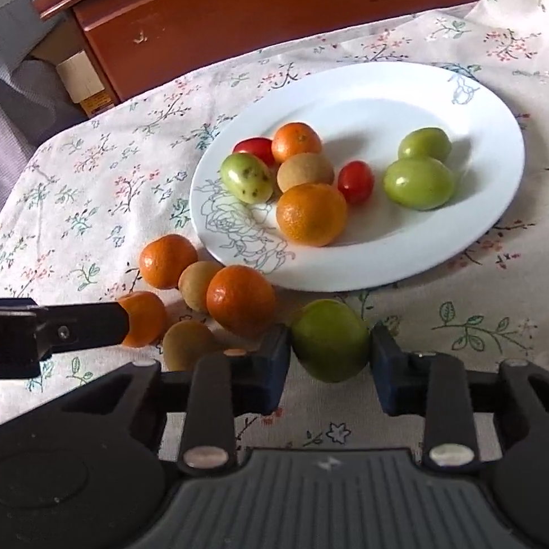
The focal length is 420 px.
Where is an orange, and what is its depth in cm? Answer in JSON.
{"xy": [310, 210], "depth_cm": 19.9}
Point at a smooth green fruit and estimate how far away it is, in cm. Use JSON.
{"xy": [422, 184], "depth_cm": 20.0}
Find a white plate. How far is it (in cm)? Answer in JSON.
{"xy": [363, 108], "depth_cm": 28.9}
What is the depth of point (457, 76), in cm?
27.2
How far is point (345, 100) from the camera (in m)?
0.300
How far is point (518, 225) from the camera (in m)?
0.195
